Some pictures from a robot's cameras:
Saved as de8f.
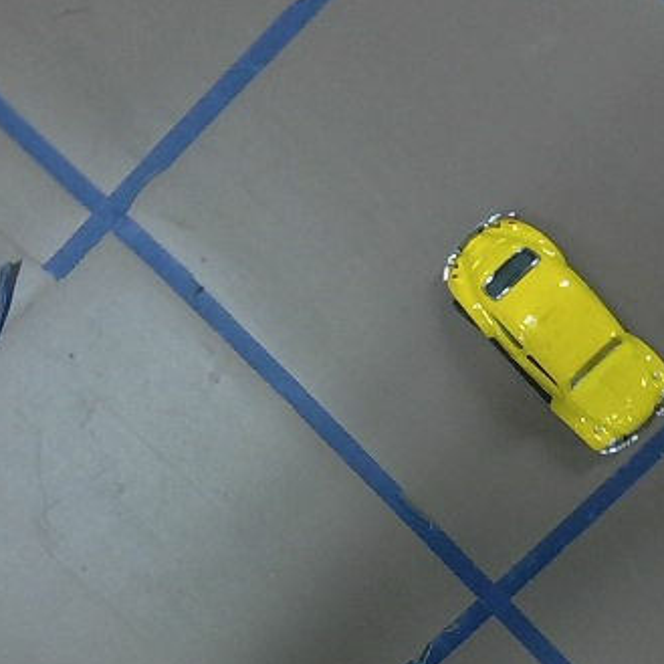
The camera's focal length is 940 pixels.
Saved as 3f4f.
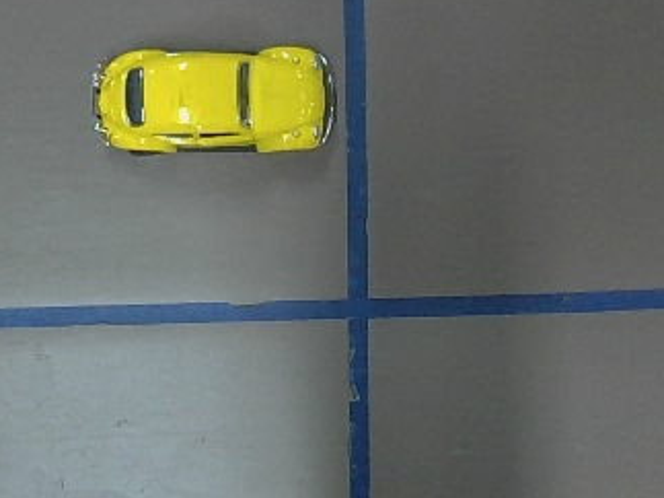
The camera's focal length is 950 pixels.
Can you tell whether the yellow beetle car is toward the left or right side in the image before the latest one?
right

